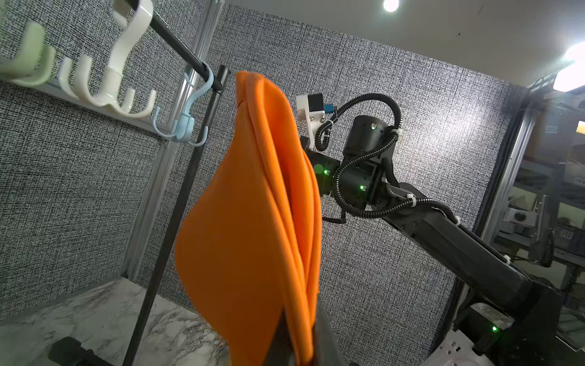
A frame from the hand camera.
**Does the surface at x=366, y=53 fall at a range of less than 0.3 m from the camera?**
Nope

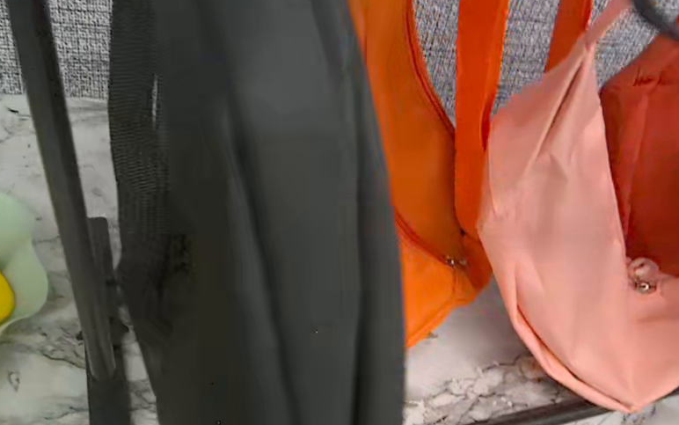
**Does the surface at x=432, y=229 fall at a range of less than 0.83 m from the camera?**
Yep

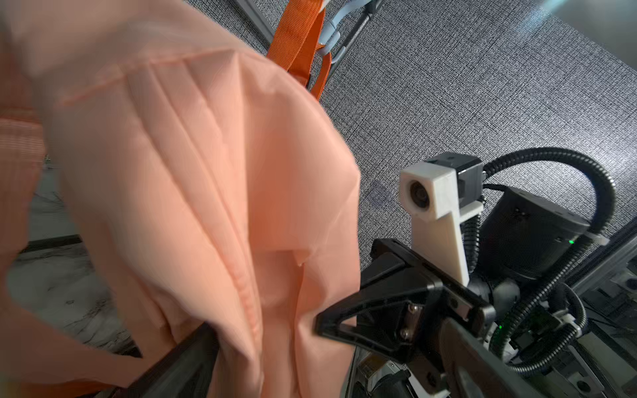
**Does the surface at x=496, y=136 fall at a range of less than 0.42 m from the camera?**
Nope

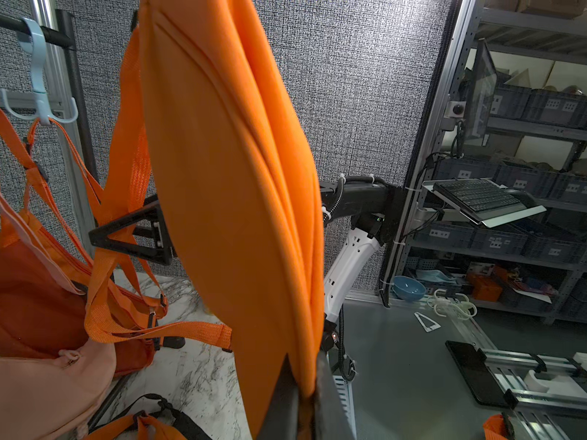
**Does the surface at x=153, y=396 fall at a range of less than 0.2 m from the camera?**
Nope

